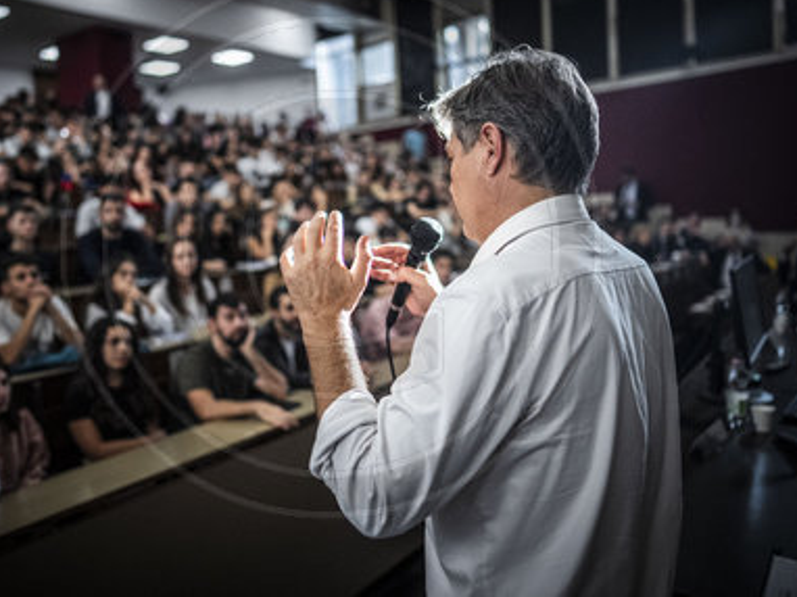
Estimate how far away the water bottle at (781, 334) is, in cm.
261.1
